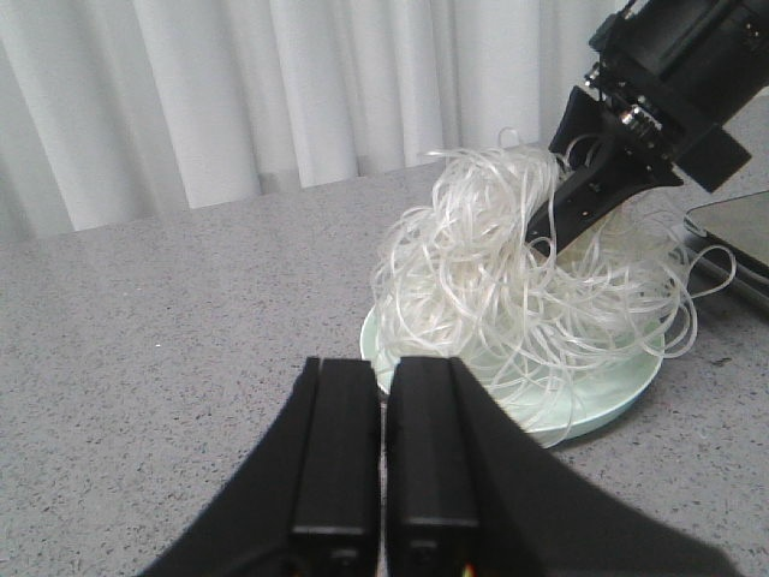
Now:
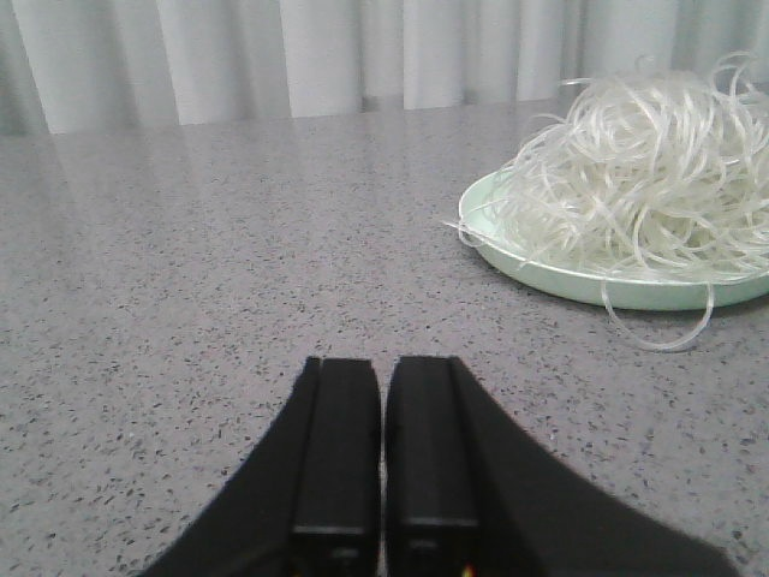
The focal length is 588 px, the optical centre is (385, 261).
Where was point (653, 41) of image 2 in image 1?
[520, 100]
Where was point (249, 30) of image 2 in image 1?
[134, 125]
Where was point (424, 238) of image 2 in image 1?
hidden
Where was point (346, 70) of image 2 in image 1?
[239, 154]
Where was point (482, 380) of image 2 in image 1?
hidden
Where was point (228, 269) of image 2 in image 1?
[148, 437]
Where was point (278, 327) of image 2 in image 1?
hidden
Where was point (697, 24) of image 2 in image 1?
[558, 77]
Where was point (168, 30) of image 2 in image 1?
[49, 140]
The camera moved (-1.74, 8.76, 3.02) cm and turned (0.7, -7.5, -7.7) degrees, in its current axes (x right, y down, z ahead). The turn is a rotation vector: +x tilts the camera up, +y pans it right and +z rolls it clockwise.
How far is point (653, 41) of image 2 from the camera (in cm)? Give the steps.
Match in image 1: (520, 100)
Lens distortion: small
Corrected for the turn = (520, 100) rotated by (-0.7, 7.5, 7.7) degrees = (624, 127)
Disparity in y = 127 − 41 = 86 px
Pixels from centre = 127 − 261 = -134 px
Depth = (focal length × move down − pixels from centre × move ahead) ÷ disparity = (588 × 8.76 − (-134) × 3.02) ÷ 86 = (5150.88 − (-404.68)) ÷ 86 = 5555.56 ÷ 86 = 64.6 cm
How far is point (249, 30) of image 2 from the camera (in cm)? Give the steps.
Match in image 1: (134, 125)
Lens distortion: small
Corrected for the turn = (134, 125) rotated by (-0.7, 7.5, 7.7) degrees = (240, 112)
Disparity in y = 112 − 30 = 82 px
Pixels from centre = 112 − 261 = -149 px
Depth = (focal length × move down − pixels from centre × move ahead) ÷ disparity = (588 × 8.76 − (-149) × 3.02) ÷ 82 = (5150.88 − (-449.98)) ÷ 82 = 5600.86 ÷ 82 = 68.3 cm
